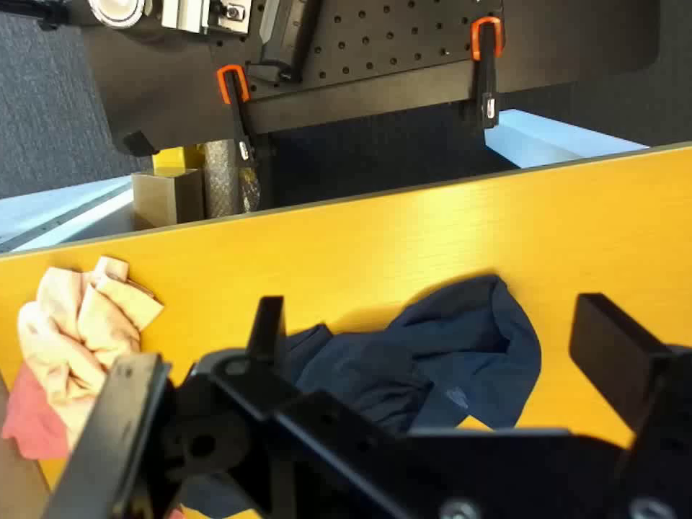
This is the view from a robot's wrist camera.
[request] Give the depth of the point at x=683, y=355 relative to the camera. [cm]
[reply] 12.3
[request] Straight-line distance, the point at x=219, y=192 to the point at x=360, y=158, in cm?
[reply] 42.5
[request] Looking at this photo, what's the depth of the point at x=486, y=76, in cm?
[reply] 54.6
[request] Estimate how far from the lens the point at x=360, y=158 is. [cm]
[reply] 135.6
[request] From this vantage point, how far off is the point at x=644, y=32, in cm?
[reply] 54.6
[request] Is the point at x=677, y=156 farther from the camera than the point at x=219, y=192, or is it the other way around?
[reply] point at x=219, y=192
